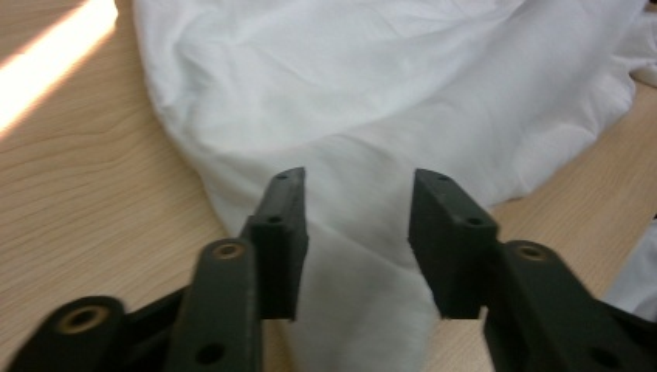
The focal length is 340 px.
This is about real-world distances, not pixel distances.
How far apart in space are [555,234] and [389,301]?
0.373 feet

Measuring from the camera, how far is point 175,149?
197 millimetres

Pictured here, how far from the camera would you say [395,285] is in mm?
143

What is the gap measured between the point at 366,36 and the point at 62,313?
0.279 meters

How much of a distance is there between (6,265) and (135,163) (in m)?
0.071

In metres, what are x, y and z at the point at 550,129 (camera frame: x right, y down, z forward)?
(0.154, -0.039, 0.231)

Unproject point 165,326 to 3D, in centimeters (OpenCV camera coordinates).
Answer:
(-3.2, 2.8, 6.6)

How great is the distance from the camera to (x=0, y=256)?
0.151 meters

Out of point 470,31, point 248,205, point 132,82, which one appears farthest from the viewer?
point 470,31

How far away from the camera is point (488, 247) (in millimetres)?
74

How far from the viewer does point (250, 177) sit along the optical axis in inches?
7.00

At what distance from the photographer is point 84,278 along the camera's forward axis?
0.149 m

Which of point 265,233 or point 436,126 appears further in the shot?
point 436,126

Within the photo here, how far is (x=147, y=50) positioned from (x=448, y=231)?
23.5 centimetres

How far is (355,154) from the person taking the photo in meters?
0.188

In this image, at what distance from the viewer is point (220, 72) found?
0.227 meters

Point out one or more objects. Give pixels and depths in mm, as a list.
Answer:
- dress [388, 79]: 249 mm

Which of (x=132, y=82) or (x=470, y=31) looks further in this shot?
(x=470, y=31)
